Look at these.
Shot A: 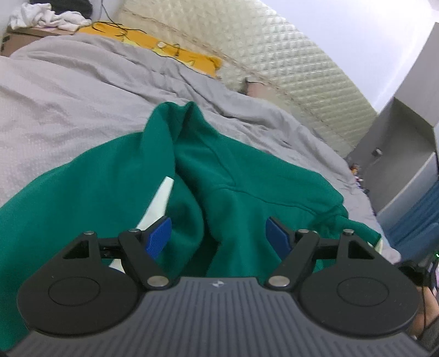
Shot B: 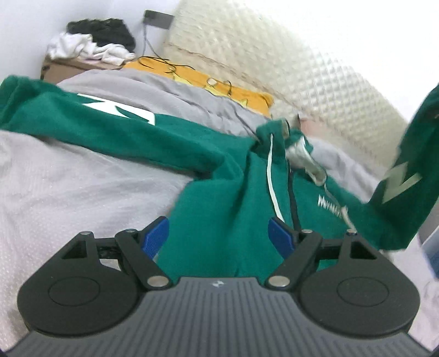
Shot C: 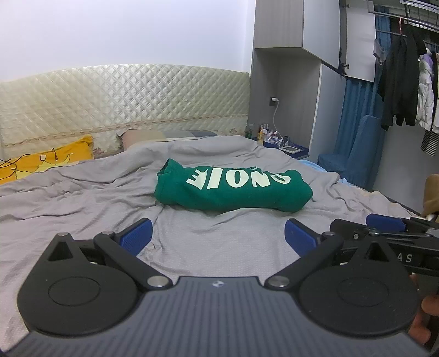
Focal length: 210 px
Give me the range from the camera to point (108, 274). Approximately 5.6 centimeters.
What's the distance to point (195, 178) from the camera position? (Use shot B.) 35.4 centimeters.
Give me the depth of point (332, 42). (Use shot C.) Looks like 140.4 centimeters.
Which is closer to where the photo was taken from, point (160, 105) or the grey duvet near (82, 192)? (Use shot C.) The grey duvet near (82, 192) is closest.
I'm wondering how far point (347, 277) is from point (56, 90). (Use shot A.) ~48.7 centimeters
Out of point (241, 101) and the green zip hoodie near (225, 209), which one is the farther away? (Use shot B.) Farther: point (241, 101)
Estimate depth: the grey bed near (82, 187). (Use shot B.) Roughly 22.2 centimeters from the viewpoint.
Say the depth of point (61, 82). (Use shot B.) The depth is 44.5 centimeters.
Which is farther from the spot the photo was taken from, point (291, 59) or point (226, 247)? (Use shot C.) Farther: point (291, 59)
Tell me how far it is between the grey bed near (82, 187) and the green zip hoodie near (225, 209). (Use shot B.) approx 19.2 centimeters
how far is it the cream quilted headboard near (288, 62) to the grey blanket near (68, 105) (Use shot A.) About 104.0 centimeters.
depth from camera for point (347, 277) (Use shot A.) It's about 5.5 centimeters away.
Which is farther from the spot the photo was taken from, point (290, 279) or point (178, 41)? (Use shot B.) I'd go with point (178, 41).
